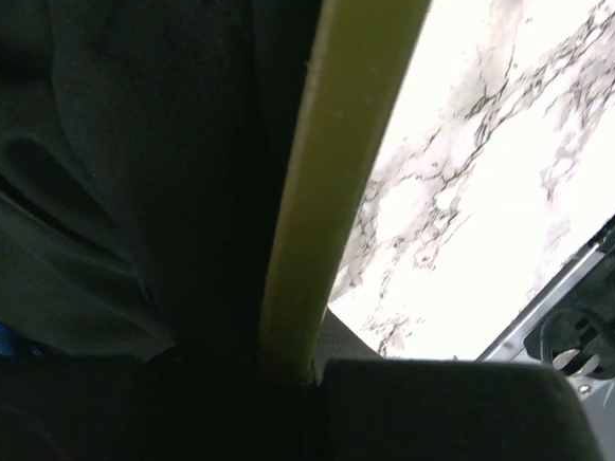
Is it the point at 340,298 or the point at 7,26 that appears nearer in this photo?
the point at 7,26

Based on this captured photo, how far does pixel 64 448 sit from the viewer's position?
0.094ft

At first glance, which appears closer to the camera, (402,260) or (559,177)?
(559,177)

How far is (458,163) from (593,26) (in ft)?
0.258

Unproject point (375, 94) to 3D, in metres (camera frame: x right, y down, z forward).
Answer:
(0.007, -0.015, 0.046)

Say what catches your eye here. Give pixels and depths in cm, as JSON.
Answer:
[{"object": "olive-green bin", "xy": [330, 186], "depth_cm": 5.3}]

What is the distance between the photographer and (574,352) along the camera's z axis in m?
0.284

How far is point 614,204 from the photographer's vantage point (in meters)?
0.224

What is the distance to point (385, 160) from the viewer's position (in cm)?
22.1

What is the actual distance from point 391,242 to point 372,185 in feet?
0.134

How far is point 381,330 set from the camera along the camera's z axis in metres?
0.295

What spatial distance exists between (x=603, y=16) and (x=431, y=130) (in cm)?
8.2

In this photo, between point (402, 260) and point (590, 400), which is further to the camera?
point (590, 400)

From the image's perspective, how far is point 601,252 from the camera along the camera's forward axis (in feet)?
0.796

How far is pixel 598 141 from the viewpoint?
0.205 m

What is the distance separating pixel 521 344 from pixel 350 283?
13.3cm

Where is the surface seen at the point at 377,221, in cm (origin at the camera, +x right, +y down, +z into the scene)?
(4.1, -0.5, 24.3)

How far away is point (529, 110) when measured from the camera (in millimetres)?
200
